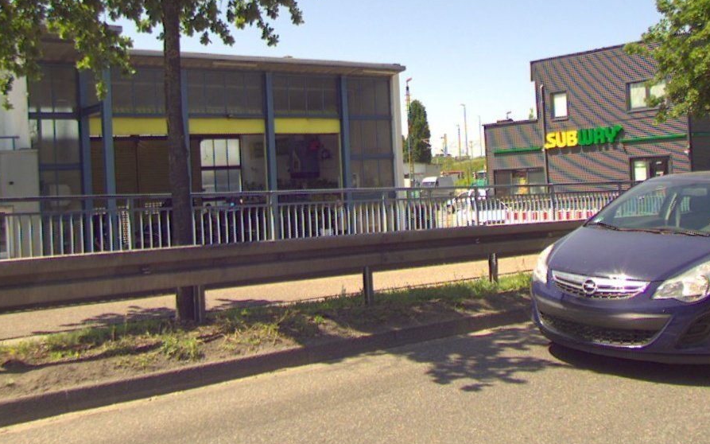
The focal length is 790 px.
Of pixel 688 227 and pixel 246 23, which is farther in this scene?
pixel 246 23

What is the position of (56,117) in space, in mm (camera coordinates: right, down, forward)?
(-8091, -2695, 20552)

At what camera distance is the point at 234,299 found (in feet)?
29.3

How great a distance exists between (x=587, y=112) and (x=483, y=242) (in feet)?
98.1

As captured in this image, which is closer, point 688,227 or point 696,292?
point 696,292

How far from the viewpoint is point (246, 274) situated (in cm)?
647

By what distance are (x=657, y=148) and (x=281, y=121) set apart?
16954mm

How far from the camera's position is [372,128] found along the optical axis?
96.2 ft

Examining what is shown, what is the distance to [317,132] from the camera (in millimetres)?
26515

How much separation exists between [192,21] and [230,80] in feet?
52.6

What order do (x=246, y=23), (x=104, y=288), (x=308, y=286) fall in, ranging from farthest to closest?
1. (x=308, y=286)
2. (x=246, y=23)
3. (x=104, y=288)

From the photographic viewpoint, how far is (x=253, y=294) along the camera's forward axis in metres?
9.45

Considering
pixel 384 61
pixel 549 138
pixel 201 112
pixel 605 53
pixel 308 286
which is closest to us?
pixel 308 286

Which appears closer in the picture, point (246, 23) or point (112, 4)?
point (112, 4)

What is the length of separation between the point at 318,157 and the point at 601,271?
26.0 meters

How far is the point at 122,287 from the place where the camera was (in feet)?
18.7

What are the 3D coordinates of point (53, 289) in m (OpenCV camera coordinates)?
(-2.07, 0.45, 5.28)

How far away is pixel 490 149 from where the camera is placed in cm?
4044

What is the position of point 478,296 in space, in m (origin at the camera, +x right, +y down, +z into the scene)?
(1.21, 0.70, 8.07)

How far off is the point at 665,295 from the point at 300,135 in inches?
1024

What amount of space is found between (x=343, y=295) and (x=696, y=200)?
361 cm

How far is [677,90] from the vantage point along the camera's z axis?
52.1 feet

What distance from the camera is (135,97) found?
72.4 ft
